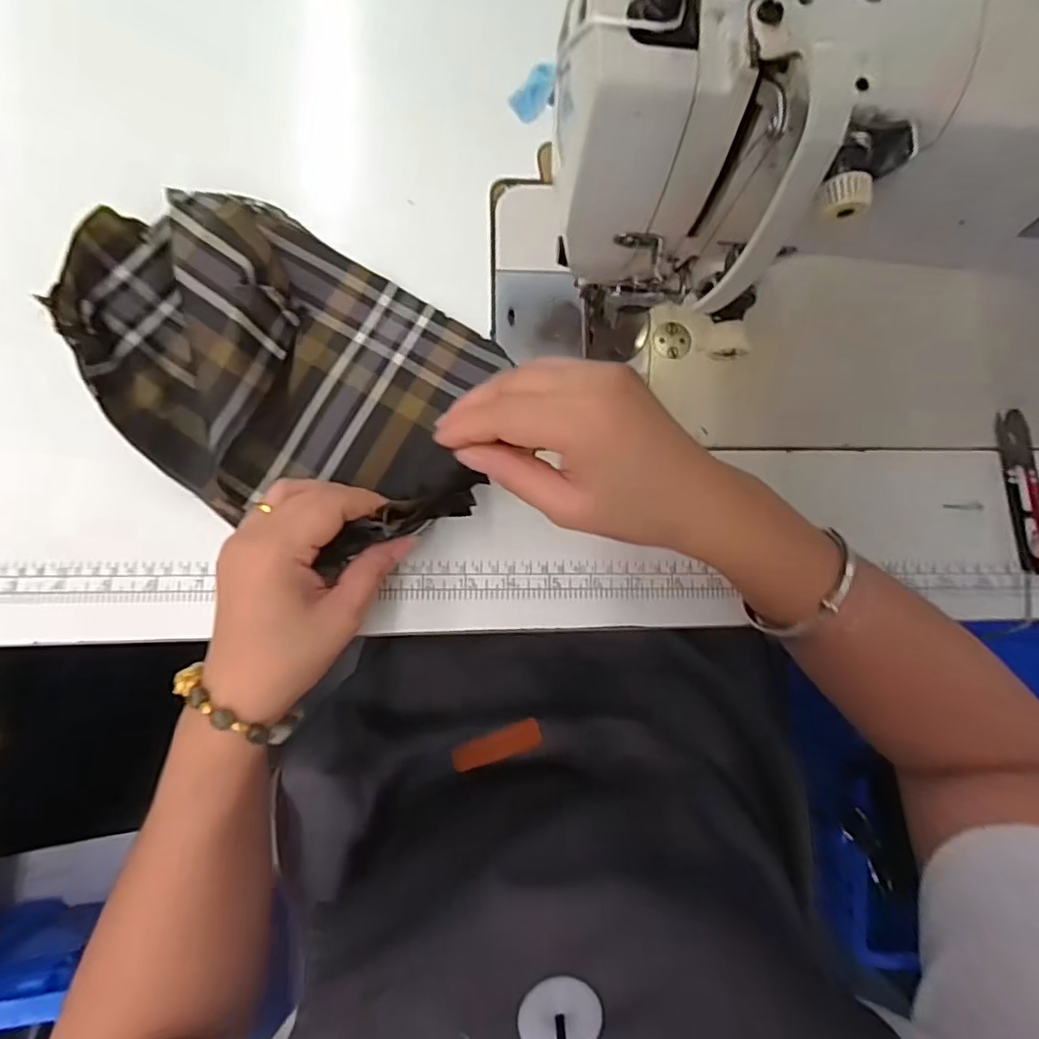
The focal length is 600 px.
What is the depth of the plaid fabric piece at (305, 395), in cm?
34.8
